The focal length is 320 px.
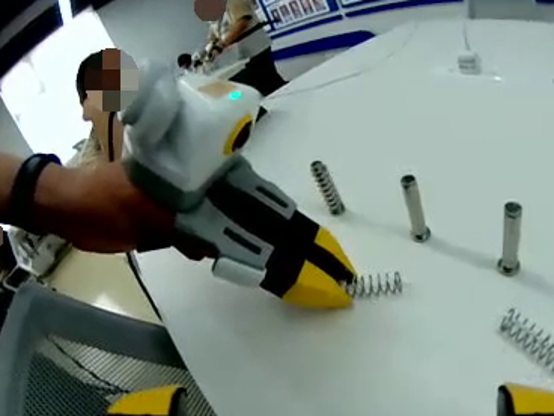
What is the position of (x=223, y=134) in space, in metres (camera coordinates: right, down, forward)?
(-0.030, -0.039, 0.167)

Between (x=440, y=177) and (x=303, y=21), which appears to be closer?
(x=440, y=177)

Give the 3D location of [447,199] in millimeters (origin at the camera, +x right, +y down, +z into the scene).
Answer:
(151, -10, 253)

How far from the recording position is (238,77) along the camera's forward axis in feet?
7.308

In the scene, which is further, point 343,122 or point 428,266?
point 343,122

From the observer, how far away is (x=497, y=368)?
0.132 metres

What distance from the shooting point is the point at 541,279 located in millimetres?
154

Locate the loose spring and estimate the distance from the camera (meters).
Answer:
(535, 342), 0.126 meters

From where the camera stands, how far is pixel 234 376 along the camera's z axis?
0.222m

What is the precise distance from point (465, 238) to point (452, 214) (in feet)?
0.103

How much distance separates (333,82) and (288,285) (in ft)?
1.962

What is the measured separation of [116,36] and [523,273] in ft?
15.465

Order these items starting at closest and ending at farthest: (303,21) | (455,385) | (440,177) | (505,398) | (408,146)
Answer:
1. (505,398)
2. (455,385)
3. (440,177)
4. (408,146)
5. (303,21)

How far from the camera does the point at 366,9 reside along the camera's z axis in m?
2.309

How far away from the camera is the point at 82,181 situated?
19.3 cm

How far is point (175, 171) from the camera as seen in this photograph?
0.164 metres

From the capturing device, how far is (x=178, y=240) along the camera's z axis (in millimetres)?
194

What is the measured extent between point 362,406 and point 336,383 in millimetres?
25
